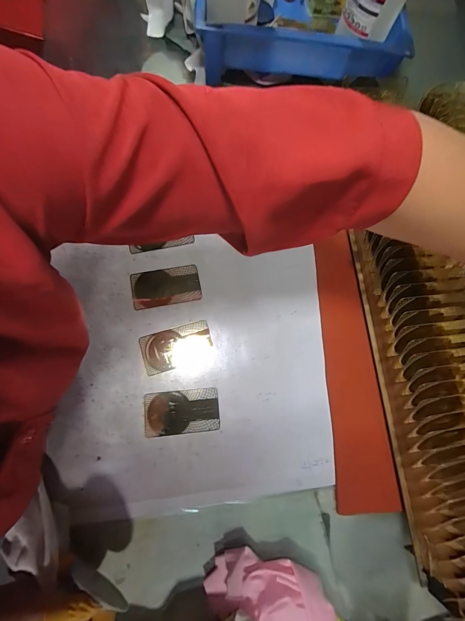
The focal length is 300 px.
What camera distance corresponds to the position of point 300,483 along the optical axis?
13.50 inches

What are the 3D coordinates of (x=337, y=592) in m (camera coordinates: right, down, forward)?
(0.115, 0.308, 0.323)

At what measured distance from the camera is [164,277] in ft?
1.277

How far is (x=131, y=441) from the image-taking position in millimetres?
338

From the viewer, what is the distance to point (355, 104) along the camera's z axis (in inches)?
6.22

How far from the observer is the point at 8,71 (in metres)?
0.112

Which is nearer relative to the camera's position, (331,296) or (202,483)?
(202,483)

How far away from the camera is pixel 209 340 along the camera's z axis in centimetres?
37.3

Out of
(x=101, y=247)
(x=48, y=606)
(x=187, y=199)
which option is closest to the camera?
(x=187, y=199)

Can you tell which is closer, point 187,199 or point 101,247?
point 187,199

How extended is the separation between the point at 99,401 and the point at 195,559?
7.98 inches

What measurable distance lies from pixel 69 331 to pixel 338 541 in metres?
0.372

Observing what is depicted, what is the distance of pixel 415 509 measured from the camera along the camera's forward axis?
325 mm

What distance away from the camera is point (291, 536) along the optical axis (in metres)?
0.337

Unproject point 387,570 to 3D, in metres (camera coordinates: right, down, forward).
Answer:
(0.180, 0.301, 0.343)

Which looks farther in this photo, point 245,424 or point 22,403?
point 245,424

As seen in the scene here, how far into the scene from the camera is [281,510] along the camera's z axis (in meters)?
0.344

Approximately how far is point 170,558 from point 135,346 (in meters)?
0.235

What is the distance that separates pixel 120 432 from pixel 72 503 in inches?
3.29

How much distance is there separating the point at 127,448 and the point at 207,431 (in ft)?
0.300

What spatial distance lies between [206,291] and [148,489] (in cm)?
23.9

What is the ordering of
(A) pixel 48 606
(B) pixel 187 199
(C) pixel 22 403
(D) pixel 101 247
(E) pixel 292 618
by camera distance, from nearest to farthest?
(B) pixel 187 199 → (C) pixel 22 403 → (A) pixel 48 606 → (E) pixel 292 618 → (D) pixel 101 247

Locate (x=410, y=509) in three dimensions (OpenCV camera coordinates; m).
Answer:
(0.198, 0.221, 0.328)
